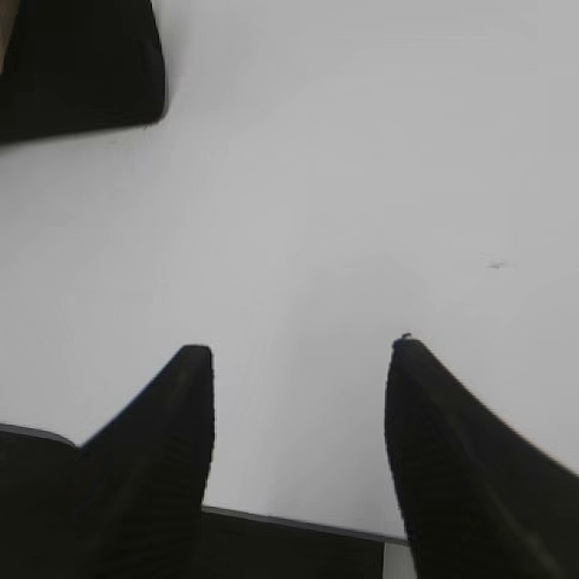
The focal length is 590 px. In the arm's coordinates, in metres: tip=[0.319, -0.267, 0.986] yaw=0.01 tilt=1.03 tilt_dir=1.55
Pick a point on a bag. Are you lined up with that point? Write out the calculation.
Bag: pixel (40, 60)
Where the gripper would land if it went straight down: (279, 555)
Gap right in the picture ~ -0.150 m
Gap up in the picture ~ 0.270 m
Picture right, in the arm's axes = (cos(yaw), sin(yaw)) = (cos(0.01), sin(0.01)) = (1.000, 0.010)
Picture up, in the arm's axes = (-sin(yaw), cos(yaw)) = (-0.010, 1.000)
Move = gap right * picture right + gap up * picture up = -0.150 * (1.000, 0.010) + 0.270 * (-0.010, 1.000) = (-0.153, 0.269) m
New position = tip + move = (0.319, -0.267) + (-0.153, 0.269) = (0.166, 0.002) m
Length of the move = sqrt((-0.153)**2 + 0.269**2) = 0.309 m
Lined up (within 0.02 m)? 0.309 >= 0.02, so no
